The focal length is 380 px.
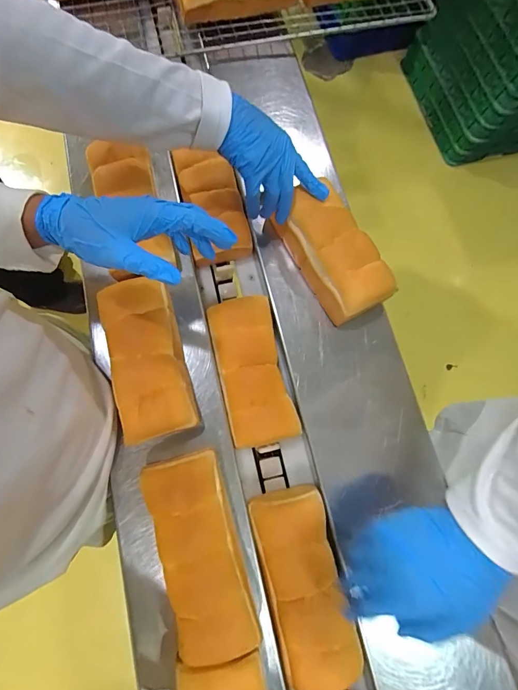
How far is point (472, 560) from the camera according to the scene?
36.7 cm

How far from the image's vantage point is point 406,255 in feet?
6.105

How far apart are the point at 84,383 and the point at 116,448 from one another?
0.347 feet

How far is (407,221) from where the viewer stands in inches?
72.67

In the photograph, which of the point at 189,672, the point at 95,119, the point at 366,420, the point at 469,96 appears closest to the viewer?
the point at 95,119

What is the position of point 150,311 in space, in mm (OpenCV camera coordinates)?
(-137, -43, 451)

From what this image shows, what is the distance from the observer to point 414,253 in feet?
6.100

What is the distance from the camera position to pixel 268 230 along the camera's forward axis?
0.548 metres

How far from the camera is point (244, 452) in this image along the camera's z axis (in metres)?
0.529

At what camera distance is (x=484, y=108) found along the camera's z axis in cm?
141.2

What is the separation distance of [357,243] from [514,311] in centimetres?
153.9

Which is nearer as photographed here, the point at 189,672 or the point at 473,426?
the point at 189,672

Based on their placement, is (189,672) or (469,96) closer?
(189,672)

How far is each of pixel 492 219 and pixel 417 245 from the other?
30.9cm

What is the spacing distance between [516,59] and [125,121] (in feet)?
4.727

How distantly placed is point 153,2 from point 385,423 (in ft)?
2.966

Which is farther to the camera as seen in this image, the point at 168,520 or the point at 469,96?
the point at 469,96

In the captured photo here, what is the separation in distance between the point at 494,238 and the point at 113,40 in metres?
1.859

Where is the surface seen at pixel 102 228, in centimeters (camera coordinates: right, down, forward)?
(-13.9, -10.4, 31.2)

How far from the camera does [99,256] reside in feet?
1.041

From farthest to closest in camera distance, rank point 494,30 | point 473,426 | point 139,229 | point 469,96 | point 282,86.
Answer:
point 469,96 > point 494,30 > point 282,86 > point 473,426 > point 139,229

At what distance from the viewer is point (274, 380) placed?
1.606 feet

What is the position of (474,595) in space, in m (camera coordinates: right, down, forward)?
(0.180, 0.211, 0.367)
